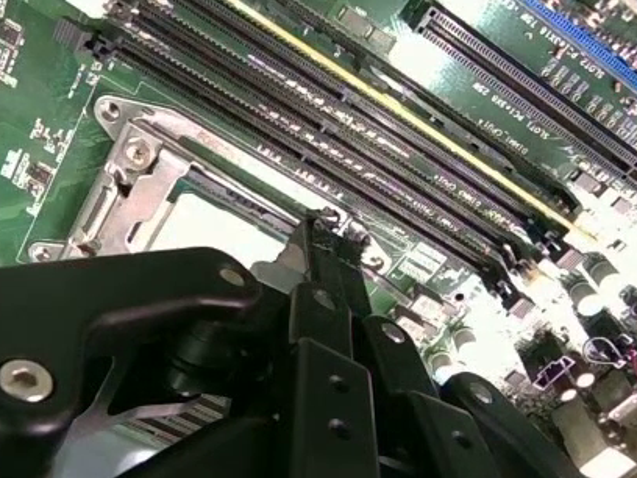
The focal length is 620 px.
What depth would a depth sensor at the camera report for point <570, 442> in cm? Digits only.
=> 22.3
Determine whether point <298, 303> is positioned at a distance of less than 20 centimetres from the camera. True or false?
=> true
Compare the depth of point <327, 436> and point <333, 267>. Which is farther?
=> point <333, 267>
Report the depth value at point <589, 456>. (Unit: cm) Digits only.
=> 21.3
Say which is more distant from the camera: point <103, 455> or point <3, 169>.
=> point <103, 455>
